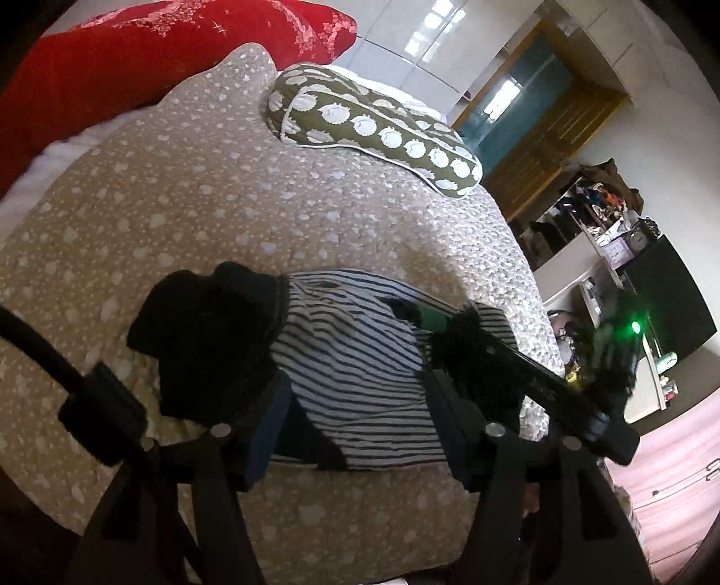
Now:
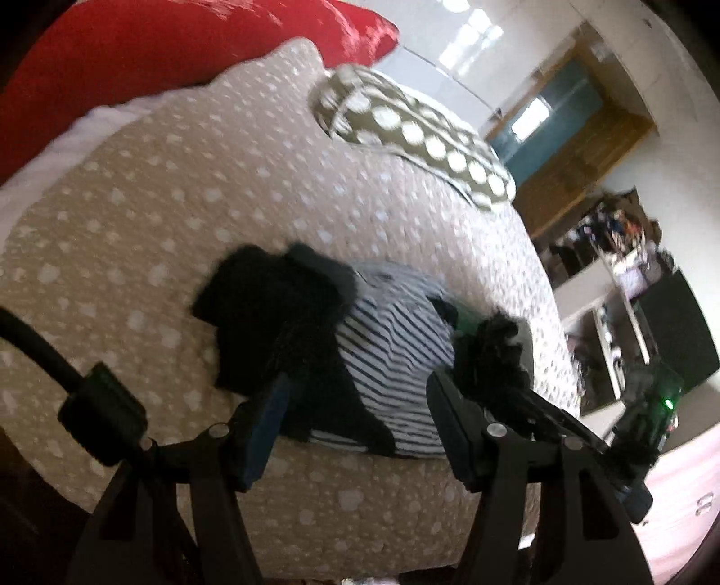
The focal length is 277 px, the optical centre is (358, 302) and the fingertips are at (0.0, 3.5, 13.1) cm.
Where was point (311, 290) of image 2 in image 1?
[238, 310]
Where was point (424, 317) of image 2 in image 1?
[372, 322]
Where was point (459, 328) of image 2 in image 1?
[423, 327]
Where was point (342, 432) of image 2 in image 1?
[287, 451]
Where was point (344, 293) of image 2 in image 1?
[271, 310]
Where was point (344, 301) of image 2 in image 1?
[273, 318]
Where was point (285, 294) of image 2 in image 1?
[211, 321]
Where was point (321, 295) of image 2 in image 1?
[248, 314]
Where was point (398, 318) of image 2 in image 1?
[340, 327]
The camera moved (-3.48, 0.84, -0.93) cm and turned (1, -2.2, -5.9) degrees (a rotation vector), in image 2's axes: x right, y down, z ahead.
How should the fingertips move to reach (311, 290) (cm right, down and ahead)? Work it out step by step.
Match in image 1: (238, 310)
Lens distortion: too large to triangulate
Estimated depth ≈ 15.8 cm
Right of the camera = (x − centre x) × depth ÷ focal length = (311 − 358) × 15.8 ÷ 277 = -2.7 cm
Down from the camera = (y − centre y) × depth ÷ focal length = (290 − 302) × 15.8 ÷ 277 = -0.7 cm
From the fingertips = (right, down, depth) − fingertips = (-2.7, -0.7, 15.8) − (0.0, 3.5, 13.1) = (-2.7, -4.2, 2.7) cm
Between the fingers? no
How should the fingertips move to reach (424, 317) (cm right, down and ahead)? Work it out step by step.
Match in image 1: (372, 322)
Lens distortion: small
With the camera's turn undone = (372, 322) rotated by (-1, 2.2, 5.9) degrees = (380, 329)
Shift in x = 380 − 424 = -44 px
Pixels from centre = 380 − 358 = 22 px
Depth = (focal length × move right − pixels from centre × move ahead) ÷ shift = (277 × (-3.48) − 22 × (-0.93)) ÷ (-44) = (-963.96 − (-20.46)) ÷ (-44) = -943.5 ÷ (-44) = 21.4 cm
Right of the camera = (x − centre x) × depth ÷ focal length = (424 − 358) × 21.4 ÷ 277 = 5.1 cm
Down from the camera = (y − centre y) × depth ÷ focal length = (317 − 302) × 21.4 ÷ 277 = 1.2 cm
From the fingertips = (right, down, depth) − fingertips = (5.1, 1.2, 21.4) − (0.0, 3.5, 13.1) = (5.1, -2.3, 8.3) cm
Between the fingers? no
